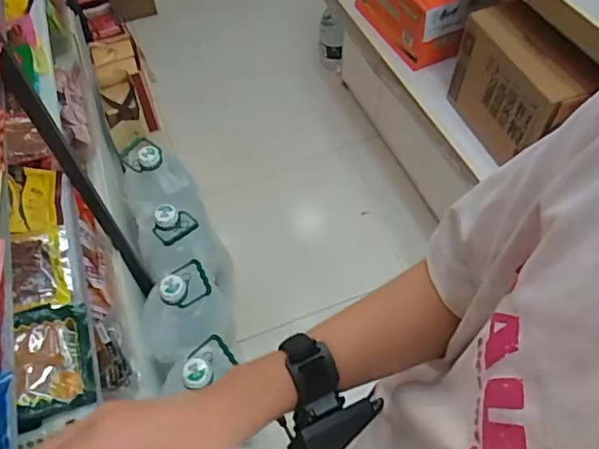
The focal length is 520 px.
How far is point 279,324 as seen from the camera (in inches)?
65.52

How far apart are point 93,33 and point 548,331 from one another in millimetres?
2337

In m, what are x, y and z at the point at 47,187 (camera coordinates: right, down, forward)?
(-0.525, -0.078, 1.040)

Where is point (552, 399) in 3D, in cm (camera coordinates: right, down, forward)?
(10.9, 7.5, 24.1)

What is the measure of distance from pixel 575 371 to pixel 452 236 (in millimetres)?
204

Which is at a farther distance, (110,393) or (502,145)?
(502,145)

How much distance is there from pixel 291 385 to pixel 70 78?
156.0 centimetres

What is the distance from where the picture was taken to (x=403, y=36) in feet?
4.98

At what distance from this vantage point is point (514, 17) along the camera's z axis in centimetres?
123.3

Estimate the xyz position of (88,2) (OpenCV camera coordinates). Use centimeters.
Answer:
(-100.4, -105.6, 232.4)

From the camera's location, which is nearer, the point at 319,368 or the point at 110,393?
the point at 319,368

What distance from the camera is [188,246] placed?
1411mm

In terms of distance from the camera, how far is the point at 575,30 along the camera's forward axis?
1125 mm

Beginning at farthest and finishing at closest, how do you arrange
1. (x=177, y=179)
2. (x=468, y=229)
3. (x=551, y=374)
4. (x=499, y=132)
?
(x=177, y=179) → (x=499, y=132) → (x=468, y=229) → (x=551, y=374)

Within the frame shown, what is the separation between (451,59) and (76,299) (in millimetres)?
1190

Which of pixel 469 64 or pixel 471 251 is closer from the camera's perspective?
pixel 471 251

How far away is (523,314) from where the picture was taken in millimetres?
275

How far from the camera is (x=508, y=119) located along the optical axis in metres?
1.25

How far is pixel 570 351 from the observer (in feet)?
0.79

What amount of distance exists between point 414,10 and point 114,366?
1.22 meters

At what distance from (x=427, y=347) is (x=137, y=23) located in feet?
8.63

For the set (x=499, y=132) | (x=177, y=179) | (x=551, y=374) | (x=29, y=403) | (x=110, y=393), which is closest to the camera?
(x=551, y=374)

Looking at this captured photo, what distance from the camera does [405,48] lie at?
1.53m
